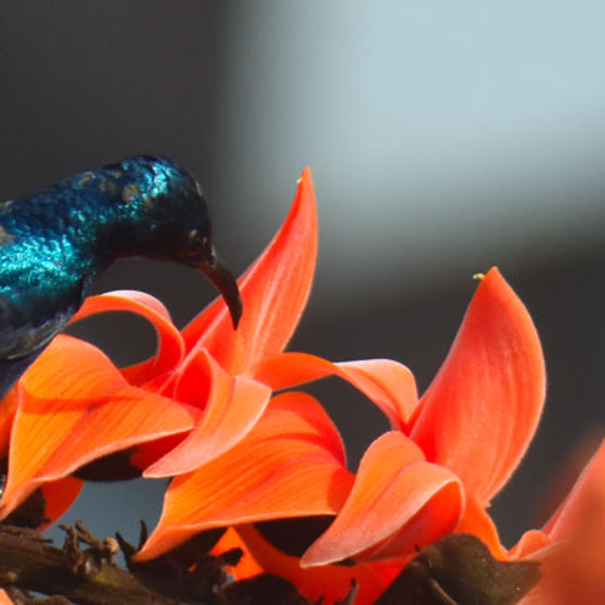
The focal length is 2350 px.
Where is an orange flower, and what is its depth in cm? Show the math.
Position in the image: (405, 456)
Endpoints: (145, 555), (542, 368)
Span in pixels = sqrt((542 - 145)**2 + (555 - 368)**2) = 439 px
Actual span ~ 6.9 cm
Depth = focal length * actual span / span in pixels = 2350 * 6.9 / 439 = 36.9 cm
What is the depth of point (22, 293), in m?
0.378
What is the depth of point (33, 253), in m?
0.389
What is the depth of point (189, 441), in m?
0.348
